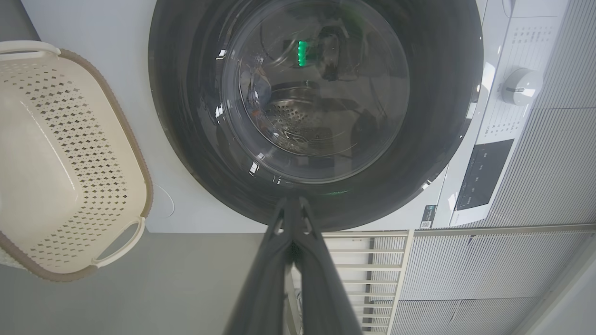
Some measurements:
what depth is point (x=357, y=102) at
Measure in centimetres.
Approx. 35.5 cm
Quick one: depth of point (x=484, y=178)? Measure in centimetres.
Approx. 41.8 cm
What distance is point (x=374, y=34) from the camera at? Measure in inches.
Approx. 12.0 in
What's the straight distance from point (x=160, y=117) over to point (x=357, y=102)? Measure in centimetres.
Approx. 29.9 cm
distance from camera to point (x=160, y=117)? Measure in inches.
Approx. 13.4 in
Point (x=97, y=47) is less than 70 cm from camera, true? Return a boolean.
True
